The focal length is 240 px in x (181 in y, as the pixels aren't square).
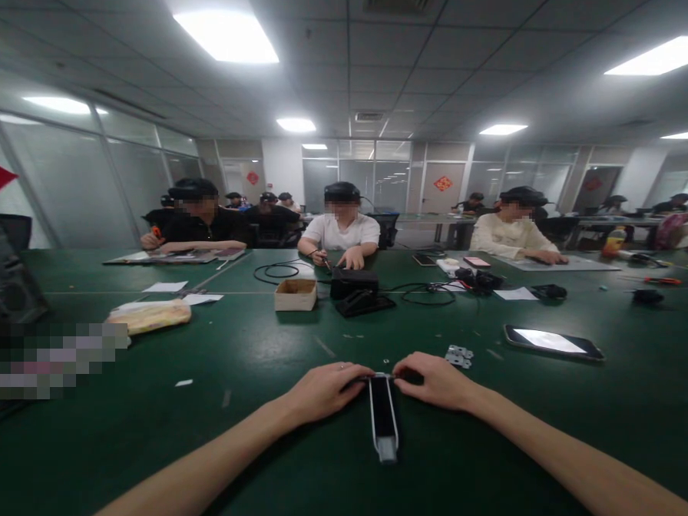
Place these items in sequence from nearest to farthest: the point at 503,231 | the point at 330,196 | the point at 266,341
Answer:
the point at 266,341 → the point at 330,196 → the point at 503,231

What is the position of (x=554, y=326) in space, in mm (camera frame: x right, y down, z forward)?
(491, 209, 535)

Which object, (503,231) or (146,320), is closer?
(146,320)

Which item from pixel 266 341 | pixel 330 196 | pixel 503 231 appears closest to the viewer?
pixel 266 341

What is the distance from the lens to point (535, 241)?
1436 millimetres

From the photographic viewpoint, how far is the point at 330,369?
1.206 feet

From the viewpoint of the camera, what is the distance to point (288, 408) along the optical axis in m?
0.313

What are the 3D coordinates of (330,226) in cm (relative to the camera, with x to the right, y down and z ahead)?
(-7.2, -23.8, 138.0)

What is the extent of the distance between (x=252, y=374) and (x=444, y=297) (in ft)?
1.869

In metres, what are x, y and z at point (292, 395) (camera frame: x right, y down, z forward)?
(-0.066, 0.238, 0.329)

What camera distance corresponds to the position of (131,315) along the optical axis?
56.6cm

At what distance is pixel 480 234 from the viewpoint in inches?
57.61

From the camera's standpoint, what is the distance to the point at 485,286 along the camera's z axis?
0.779 metres

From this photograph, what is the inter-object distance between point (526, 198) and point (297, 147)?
5.581 metres

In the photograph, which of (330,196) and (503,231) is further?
(503,231)

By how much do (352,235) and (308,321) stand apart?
31.84 inches

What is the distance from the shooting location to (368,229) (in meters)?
1.311

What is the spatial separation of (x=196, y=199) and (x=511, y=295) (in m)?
1.592

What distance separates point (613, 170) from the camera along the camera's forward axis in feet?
20.761

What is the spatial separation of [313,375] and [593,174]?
32.193 ft

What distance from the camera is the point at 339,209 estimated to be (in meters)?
1.244

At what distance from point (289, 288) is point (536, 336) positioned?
642 millimetres

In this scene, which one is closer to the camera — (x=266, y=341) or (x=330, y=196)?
(x=266, y=341)
